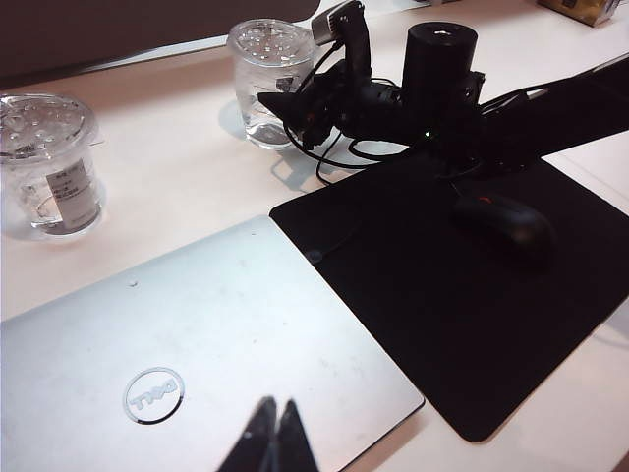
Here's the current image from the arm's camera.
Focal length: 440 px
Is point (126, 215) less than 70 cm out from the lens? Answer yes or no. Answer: yes
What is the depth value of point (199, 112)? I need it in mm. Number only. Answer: 579
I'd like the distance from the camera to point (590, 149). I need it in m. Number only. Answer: 0.623
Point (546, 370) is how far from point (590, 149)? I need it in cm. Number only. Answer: 38.1
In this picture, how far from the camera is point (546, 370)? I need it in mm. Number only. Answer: 383
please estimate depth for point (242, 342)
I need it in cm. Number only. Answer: 35.0
